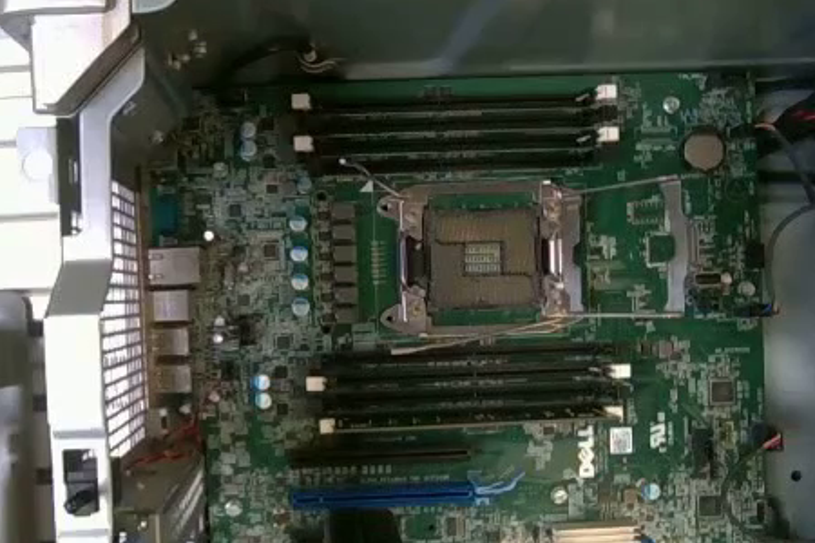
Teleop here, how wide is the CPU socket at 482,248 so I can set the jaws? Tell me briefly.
In reality, the CPU socket at 482,248 is 8.4 cm wide.
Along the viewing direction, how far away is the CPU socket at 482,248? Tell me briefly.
Looking through the camera, the CPU socket at 482,248 is about 35.5 cm away.
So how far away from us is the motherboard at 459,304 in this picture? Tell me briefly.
In camera coordinates, the motherboard at 459,304 has a depth of 35.3 cm.
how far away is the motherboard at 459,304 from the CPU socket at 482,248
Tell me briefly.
The distance of the CPU socket at 482,248 from the motherboard at 459,304 is about 3.0 cm.
